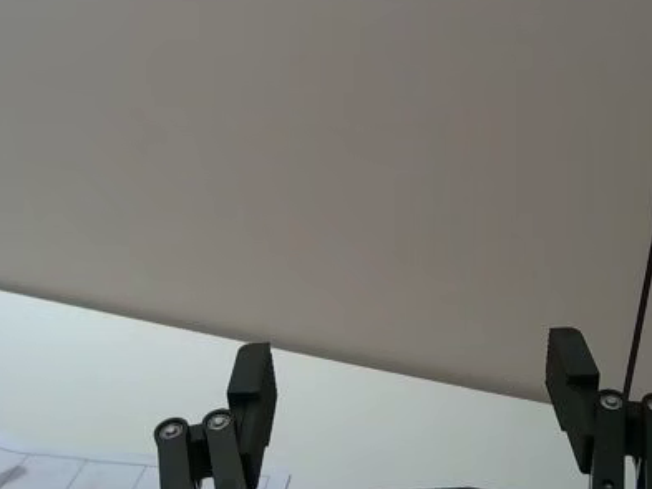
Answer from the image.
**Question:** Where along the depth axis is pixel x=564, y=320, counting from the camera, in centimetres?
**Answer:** Estimated at 43.1 cm.

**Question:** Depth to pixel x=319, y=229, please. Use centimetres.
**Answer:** Somewhere near 47.2 cm.

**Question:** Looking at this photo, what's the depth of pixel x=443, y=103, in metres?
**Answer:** About 0.390 m.

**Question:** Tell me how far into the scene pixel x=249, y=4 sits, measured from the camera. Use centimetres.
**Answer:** 40.8 cm or so.

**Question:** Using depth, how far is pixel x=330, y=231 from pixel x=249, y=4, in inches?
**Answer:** It's about 6.4 in.

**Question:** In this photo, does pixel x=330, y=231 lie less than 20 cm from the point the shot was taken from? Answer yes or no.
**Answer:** No

